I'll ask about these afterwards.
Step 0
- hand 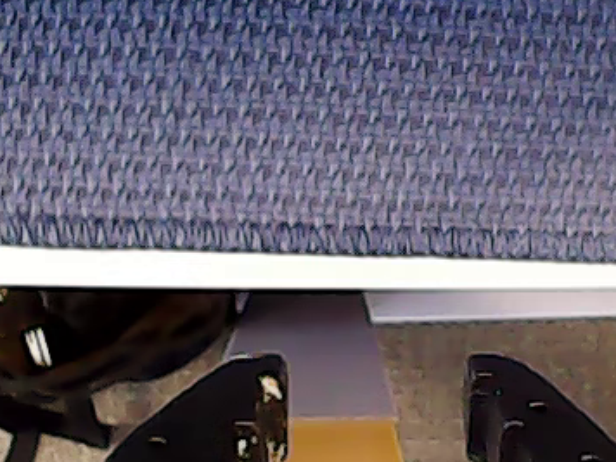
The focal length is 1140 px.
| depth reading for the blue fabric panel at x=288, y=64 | 300 millimeters. |
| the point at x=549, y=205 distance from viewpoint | 307 millimeters. |
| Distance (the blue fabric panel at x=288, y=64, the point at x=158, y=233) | 57 millimeters. |
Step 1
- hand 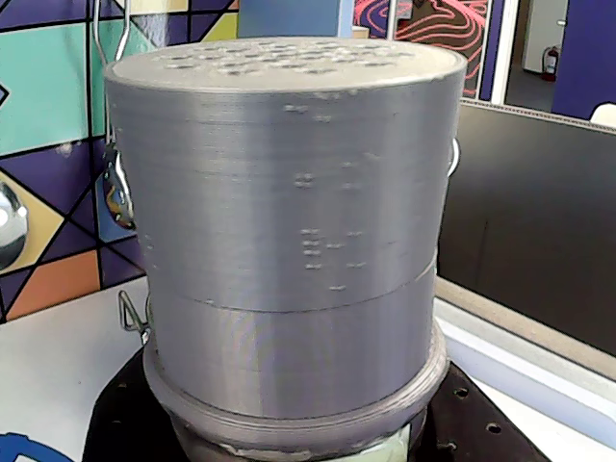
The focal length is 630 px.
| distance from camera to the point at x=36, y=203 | 263 millimeters. |
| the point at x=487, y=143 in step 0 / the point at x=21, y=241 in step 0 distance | 129 millimeters. |
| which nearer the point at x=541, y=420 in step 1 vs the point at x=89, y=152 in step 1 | The point at x=541, y=420 in step 1. |
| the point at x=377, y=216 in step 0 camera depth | 306 millimeters. |
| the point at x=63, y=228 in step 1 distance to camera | 276 millimeters. |
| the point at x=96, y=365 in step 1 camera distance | 251 millimeters. |
